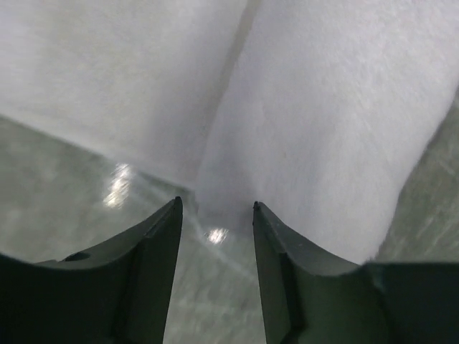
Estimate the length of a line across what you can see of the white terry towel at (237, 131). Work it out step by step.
True span ≈ 22.8 cm
Endpoints: (45, 131), (434, 131)
Apparent span = 434 - 45 = 389 px
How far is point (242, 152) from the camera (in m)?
0.17
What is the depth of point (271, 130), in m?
0.16
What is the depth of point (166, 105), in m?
0.18
